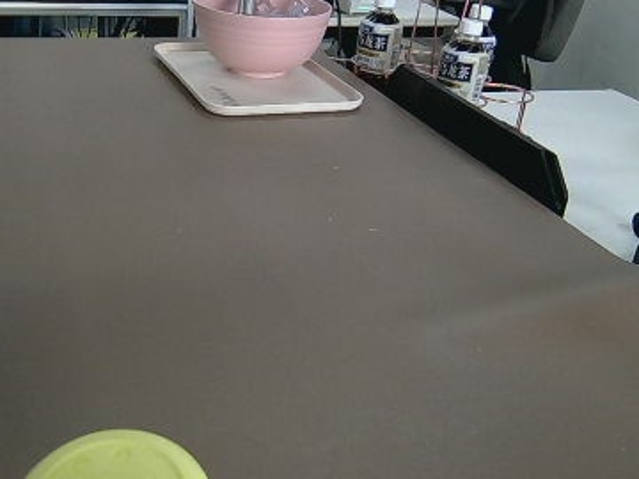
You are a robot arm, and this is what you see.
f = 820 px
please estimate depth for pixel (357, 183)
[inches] Its depth is about 33.4 inches.
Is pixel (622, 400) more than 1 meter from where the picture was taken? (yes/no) No.
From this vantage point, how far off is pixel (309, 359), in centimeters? About 56.5 centimeters.
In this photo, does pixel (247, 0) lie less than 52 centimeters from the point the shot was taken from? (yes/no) No.
